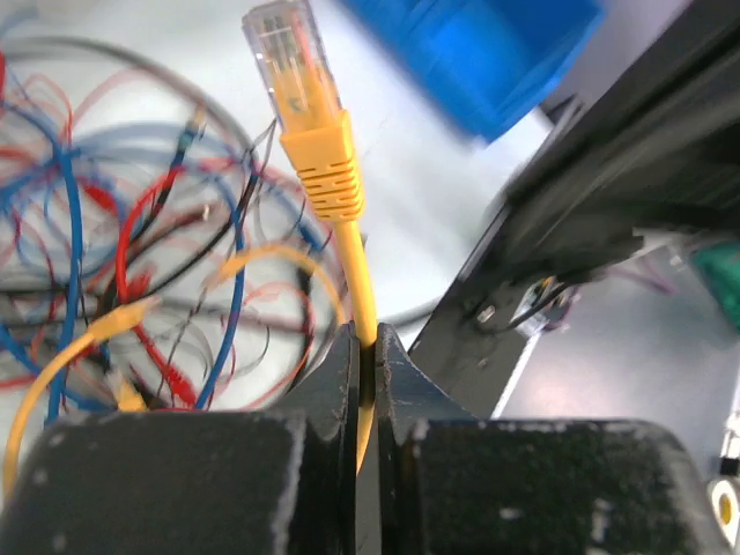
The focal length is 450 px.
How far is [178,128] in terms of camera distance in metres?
0.40

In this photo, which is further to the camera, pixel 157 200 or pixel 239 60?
pixel 239 60

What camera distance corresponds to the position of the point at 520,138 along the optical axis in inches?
23.87

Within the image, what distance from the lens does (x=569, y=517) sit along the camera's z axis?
0.03m

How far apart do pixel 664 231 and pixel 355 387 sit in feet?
0.43

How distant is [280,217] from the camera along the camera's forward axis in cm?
42.5

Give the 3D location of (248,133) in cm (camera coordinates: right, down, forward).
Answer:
(-12.0, -14.0, 42.8)

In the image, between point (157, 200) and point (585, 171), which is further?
point (157, 200)

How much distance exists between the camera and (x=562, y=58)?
510 mm

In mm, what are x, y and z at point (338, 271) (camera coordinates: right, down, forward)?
(-35, -10, 439)

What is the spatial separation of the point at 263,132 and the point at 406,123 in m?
0.17

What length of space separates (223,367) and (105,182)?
0.18 m

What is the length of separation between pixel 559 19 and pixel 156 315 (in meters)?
0.61

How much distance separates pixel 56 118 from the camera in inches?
14.03

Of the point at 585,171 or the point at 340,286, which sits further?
the point at 340,286

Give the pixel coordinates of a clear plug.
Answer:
(303, 104)

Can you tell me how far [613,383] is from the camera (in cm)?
58.4

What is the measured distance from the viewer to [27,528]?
29 millimetres
